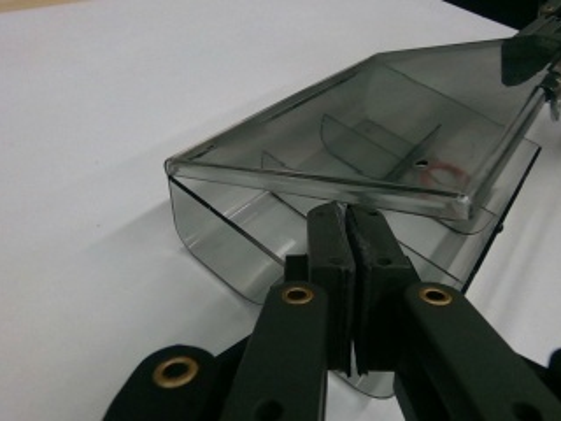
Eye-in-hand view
Input: In three-dimensional space, how far apart are the spot at x=423, y=39 and the spot at x=172, y=330?
A) 61.6 cm
B) 42.5 cm
Output: B
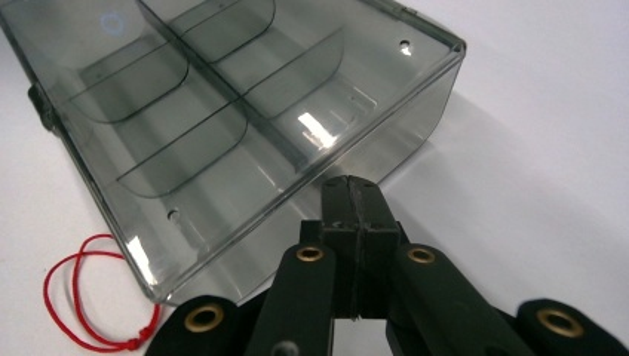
Input: In three-dimensional space, how far apart are the spot at x=86, y=321 and the spot at x=595, y=315?
A) 40.5 cm
B) 18.6 cm
Output: B
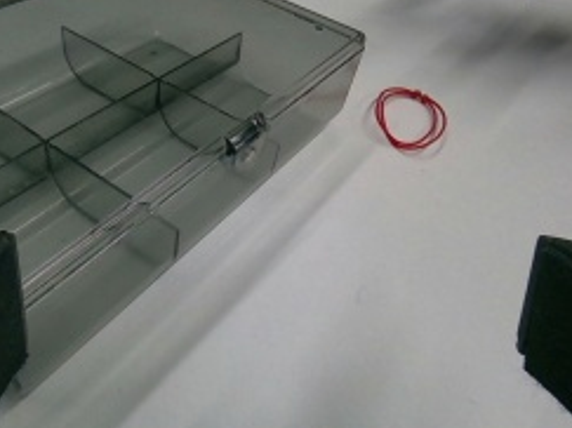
Input: In three-dimensional space, how far apart are the spot at x=464, y=271 and the spot at x=57, y=71?
A) 44.0 cm
B) 9.4 cm
C) 20.3 cm
D) 95.2 cm
Output: C
